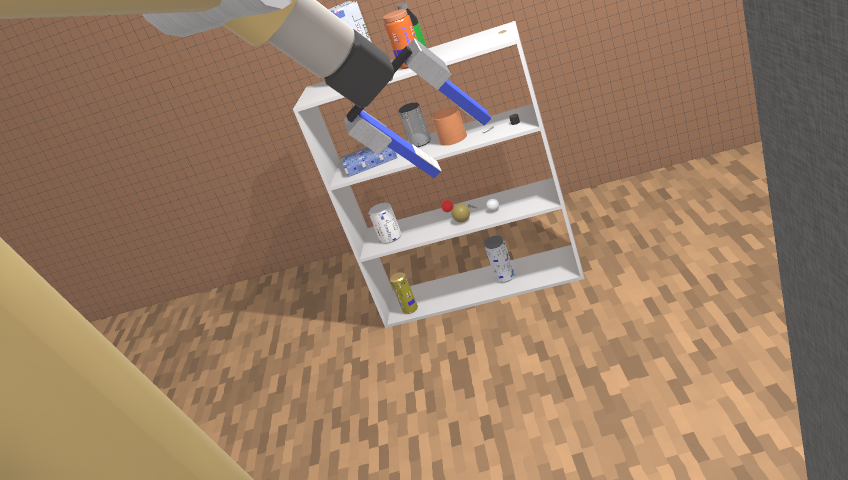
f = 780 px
I want to know how far the surface at (130, 440) is from the camera. -> 37.3 centimetres.
Camera distance of the surface at (180, 414)? -> 42.1 centimetres.
How far away from the viewer does the surface at (254, 425) sit? -> 228.6 centimetres.
What depth does the camera see the surface at (363, 332) at? -> 253.8 centimetres.
Not the pixel distance, the real one: how far is the surface at (363, 332) from the surface at (130, 440)? -> 217.5 centimetres.
Work out how far the surface at (23, 267) is from the camera's viewpoint. -> 34.5 centimetres.
Compute the depth of the surface at (11, 335) in camera coordinates. -> 32.4 centimetres.
